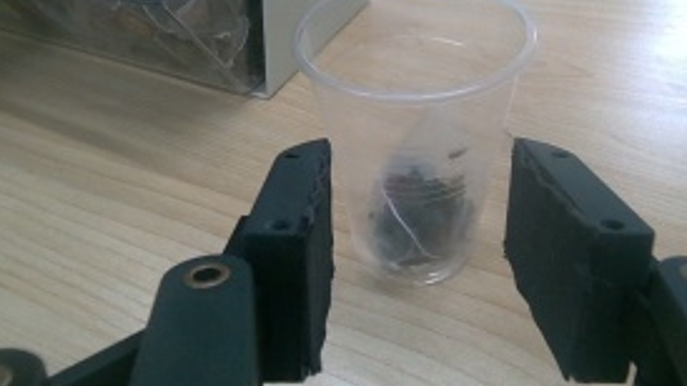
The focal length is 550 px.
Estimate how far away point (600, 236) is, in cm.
7.2
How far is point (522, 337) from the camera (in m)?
0.186
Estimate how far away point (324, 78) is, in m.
0.148
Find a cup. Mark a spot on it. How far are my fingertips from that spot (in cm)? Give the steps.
Where the fingertips would meet: at (418, 184), depth ≈ 11.2 cm
Cup: at (414, 46), depth ≈ 19.4 cm
Forward = object depth − fingertip depth = 19.4 − 11.2 = 8.2 cm
Right of the fingertips ≈ 0.5 cm
Down from the fingertips ≈ -4.4 cm
Distance = √(forward² + right² + down²) = √(8.2² + 0.5² + (-4.4)²) = 9.3 cm
